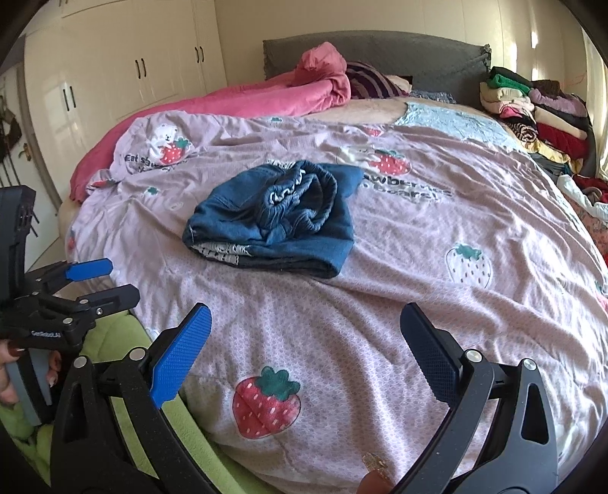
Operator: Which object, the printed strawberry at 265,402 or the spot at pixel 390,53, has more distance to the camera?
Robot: The spot at pixel 390,53.
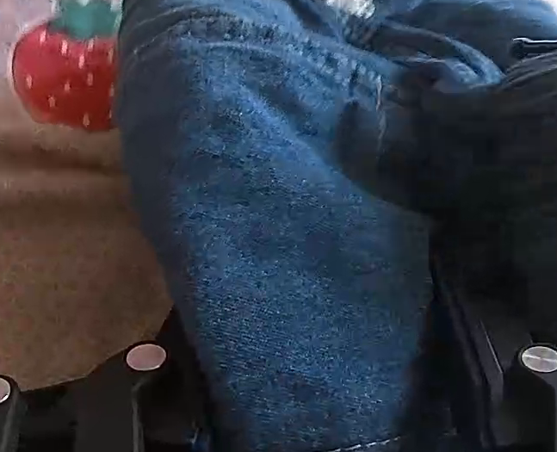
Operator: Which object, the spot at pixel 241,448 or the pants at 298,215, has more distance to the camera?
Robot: The pants at 298,215.
